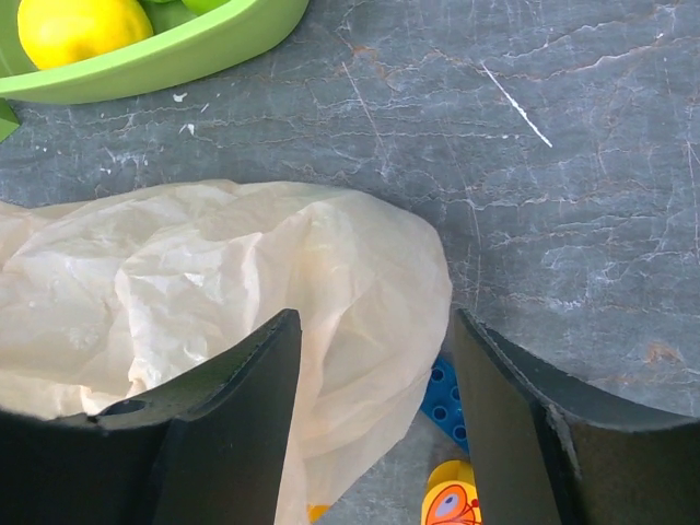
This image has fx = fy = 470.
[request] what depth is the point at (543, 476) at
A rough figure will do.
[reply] 7 cm
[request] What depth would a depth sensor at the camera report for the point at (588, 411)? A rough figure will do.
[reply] 7 cm
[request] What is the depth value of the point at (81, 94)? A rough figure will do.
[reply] 31 cm
